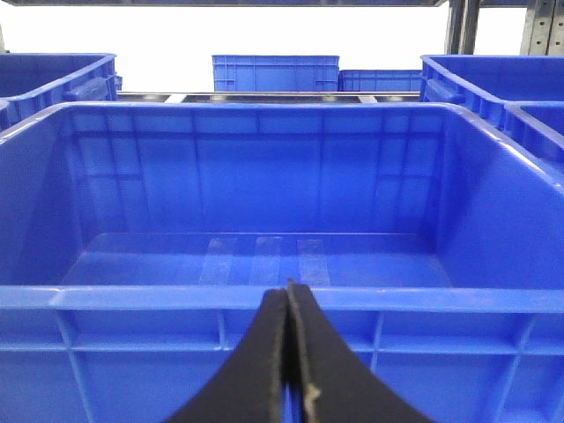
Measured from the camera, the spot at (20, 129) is 370 mm away.
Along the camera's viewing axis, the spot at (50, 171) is 409 mm out.
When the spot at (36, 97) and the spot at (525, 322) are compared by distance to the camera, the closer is the spot at (525, 322).
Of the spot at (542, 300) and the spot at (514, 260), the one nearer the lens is the spot at (542, 300).
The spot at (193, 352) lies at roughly 197 mm from the camera.
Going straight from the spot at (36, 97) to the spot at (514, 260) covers 485 mm.
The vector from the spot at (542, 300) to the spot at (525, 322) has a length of 14 mm.
